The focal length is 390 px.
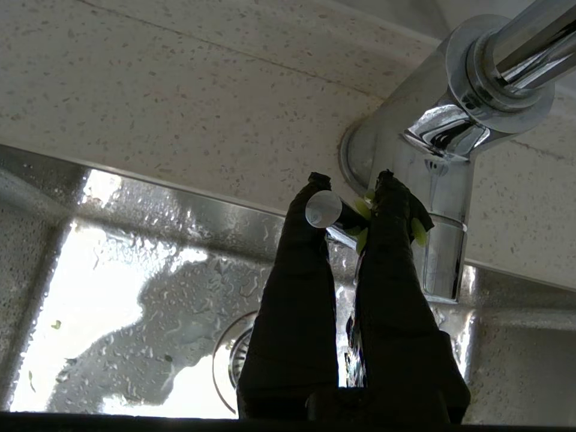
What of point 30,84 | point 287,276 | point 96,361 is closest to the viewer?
point 287,276

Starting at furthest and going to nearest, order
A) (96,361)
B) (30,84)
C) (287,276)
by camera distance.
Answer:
(96,361) > (30,84) > (287,276)

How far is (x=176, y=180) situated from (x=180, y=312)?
0.218 m

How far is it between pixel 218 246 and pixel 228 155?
0.615ft

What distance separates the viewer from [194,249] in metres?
0.388

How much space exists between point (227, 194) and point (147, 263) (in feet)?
0.694

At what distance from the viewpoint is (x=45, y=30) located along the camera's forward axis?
0.200m

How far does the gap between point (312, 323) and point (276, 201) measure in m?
0.133

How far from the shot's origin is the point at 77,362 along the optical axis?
1.199 feet

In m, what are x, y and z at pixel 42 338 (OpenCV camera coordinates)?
(-0.226, 0.113, 0.360)

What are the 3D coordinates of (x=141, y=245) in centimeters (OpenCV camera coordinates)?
(-14.3, 2.9, 38.3)

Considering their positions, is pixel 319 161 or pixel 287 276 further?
pixel 319 161

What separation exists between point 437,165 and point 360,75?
0.260ft

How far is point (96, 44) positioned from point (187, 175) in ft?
0.268

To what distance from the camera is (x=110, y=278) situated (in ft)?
1.237

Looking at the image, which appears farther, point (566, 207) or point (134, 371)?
point (134, 371)

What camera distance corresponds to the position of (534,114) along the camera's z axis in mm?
135

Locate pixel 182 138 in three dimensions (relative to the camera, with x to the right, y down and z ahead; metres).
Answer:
(-0.055, -0.040, 0.207)

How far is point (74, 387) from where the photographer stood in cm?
36.4

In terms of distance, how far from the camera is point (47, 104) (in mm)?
199

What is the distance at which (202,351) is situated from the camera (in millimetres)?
386

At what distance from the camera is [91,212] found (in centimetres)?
35.1

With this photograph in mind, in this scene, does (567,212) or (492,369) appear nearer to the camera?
(567,212)
